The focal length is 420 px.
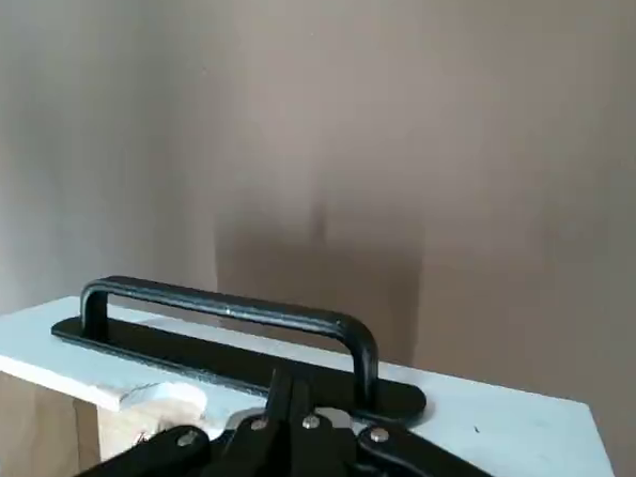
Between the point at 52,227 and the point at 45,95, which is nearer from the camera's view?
the point at 45,95

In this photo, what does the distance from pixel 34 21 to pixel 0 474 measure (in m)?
0.41

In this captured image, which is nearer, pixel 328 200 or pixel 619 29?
pixel 619 29

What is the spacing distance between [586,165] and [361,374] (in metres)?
0.20

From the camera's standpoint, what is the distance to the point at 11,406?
0.771 feet

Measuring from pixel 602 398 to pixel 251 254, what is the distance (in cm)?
27.5

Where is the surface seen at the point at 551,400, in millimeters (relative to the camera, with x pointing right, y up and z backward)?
(98, -68, -171)

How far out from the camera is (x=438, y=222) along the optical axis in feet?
0.94

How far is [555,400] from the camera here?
171 millimetres

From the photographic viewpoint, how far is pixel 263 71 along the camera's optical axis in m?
0.32

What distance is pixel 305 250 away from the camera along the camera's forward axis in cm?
33.5

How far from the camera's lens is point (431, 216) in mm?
289

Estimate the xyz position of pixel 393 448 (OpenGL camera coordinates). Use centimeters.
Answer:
(1.8, -5.0, -9.7)

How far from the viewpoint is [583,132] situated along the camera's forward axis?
0.24 m

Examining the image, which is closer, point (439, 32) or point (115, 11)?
point (439, 32)

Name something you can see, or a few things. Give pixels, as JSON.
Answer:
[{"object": "black handle", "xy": [227, 325]}]

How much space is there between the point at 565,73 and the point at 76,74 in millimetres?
420

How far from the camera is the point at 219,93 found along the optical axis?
341 mm
